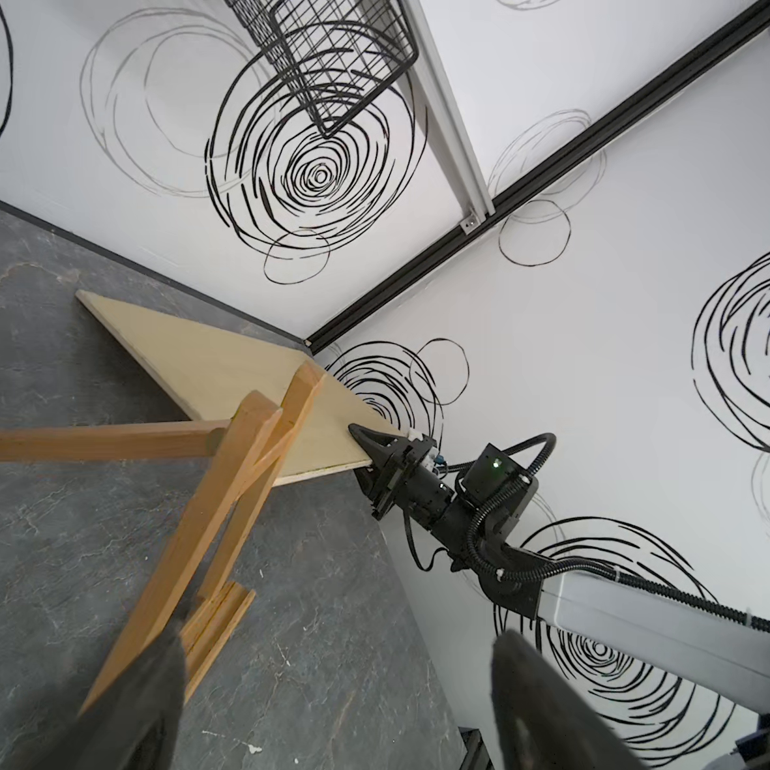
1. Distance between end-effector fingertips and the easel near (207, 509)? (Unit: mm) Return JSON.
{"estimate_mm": 113}
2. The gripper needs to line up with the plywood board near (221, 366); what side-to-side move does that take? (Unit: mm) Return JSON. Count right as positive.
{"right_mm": -129}
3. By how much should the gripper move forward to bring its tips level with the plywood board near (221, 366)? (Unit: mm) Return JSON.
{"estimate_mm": 377}
